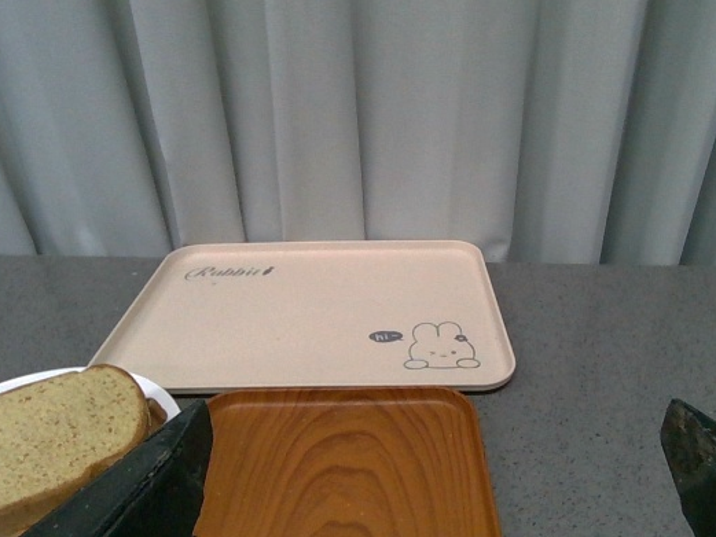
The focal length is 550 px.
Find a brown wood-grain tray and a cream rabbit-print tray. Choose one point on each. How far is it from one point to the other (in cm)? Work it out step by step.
Brown wood-grain tray: at (348, 497), depth ~ 36.7 cm
Cream rabbit-print tray: at (336, 312), depth ~ 56.3 cm
Difference in the image plane ~ 12.0 cm
Depth difference = 56.3 - 36.7 = 19.6 cm
Straight-line distance = sqrt(difference in the image plane**2 + depth difference**2) = sqrt(12.0**2 + 19.6**2) = 23.0 cm
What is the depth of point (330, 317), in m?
0.554
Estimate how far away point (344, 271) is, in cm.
63.2
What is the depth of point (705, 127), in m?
0.563
